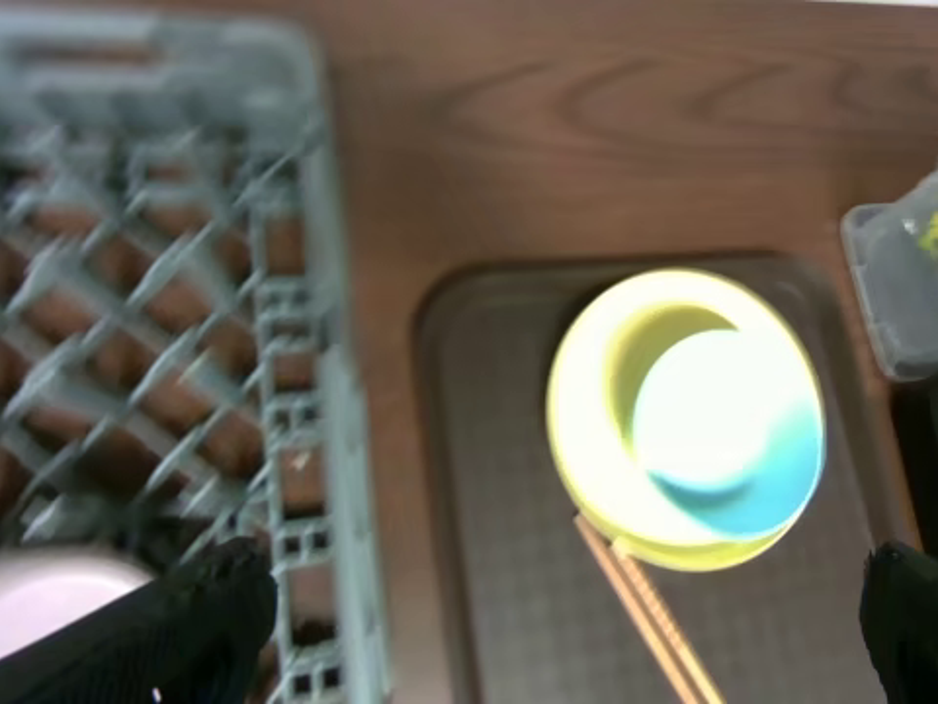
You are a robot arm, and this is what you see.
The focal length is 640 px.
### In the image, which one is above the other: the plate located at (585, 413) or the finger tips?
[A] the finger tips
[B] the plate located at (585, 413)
B

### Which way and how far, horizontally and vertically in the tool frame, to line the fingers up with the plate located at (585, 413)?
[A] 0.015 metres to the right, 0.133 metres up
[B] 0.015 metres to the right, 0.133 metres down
B

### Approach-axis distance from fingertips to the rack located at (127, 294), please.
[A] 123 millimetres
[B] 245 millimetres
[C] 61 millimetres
B

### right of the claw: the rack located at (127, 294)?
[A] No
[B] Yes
A

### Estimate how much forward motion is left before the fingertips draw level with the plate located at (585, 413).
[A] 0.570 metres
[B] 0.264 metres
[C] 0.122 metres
B

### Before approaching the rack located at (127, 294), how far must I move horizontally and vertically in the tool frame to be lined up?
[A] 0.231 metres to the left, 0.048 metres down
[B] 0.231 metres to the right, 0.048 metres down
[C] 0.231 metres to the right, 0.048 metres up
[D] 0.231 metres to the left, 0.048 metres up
A

